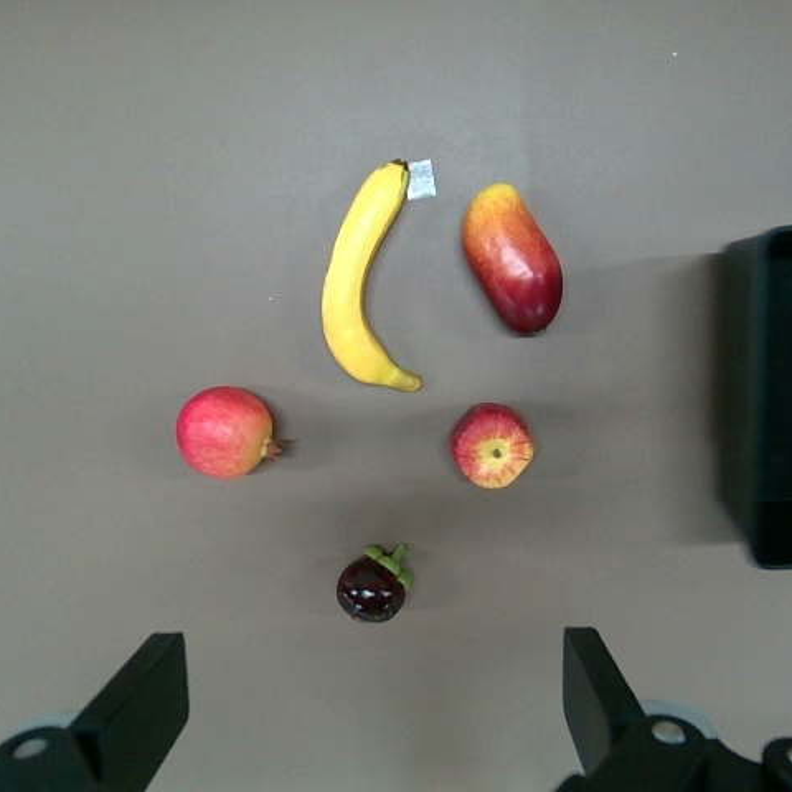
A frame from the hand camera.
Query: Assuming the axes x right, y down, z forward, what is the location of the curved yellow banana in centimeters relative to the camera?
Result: (-5.4, -4.8, 53.1)
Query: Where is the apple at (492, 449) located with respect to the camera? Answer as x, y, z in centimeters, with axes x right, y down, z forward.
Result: (5.9, 3.7, 51.5)
